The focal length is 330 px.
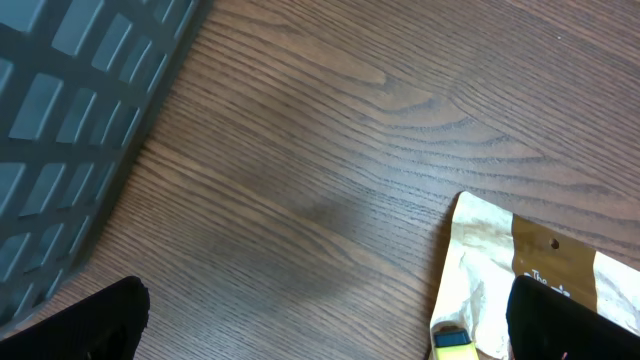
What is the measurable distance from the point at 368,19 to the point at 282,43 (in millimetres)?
66

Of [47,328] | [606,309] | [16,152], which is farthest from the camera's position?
[606,309]

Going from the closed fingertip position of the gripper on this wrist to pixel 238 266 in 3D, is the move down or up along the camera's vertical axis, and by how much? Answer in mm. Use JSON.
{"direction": "down", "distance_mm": 29}

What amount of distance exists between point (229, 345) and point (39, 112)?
0.633 ft

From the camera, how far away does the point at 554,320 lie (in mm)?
70

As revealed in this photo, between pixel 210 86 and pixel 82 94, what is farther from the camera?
pixel 210 86

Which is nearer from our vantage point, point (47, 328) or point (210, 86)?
point (47, 328)

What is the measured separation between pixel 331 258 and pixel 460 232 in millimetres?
96

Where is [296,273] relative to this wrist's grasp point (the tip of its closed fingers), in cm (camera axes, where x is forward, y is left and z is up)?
(14.4, 1.8, -3.5)

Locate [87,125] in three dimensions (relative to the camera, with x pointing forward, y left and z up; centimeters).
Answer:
(15.8, 11.5, 2.7)

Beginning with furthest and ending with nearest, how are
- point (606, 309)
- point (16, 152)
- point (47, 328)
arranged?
point (606, 309)
point (16, 152)
point (47, 328)

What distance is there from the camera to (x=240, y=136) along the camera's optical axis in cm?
23.9

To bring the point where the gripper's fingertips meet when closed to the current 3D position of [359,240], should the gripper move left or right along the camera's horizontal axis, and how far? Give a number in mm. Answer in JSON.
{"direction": "right", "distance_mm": 29}

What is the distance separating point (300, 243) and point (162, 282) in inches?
4.20

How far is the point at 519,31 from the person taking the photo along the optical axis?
0.240 m

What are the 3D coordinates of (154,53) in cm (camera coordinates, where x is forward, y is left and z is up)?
(18.8, 9.7, 7.4)

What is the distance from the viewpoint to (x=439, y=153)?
0.787 ft

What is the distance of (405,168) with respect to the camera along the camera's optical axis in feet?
0.787

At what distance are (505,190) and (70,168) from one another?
0.902 ft

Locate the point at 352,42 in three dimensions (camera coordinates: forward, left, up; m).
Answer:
(0.240, -0.023, 0.102)

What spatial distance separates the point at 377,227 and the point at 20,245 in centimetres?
20.4

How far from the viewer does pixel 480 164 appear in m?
0.240

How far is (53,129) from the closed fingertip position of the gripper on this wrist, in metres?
0.133

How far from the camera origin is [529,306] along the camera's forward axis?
0.248 ft

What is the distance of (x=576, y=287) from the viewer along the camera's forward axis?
22.6 cm

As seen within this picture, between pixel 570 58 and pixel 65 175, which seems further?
pixel 570 58

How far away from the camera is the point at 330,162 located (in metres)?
0.240
